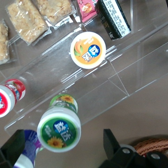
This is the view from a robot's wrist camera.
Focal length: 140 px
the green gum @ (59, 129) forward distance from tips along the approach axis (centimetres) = 0.9
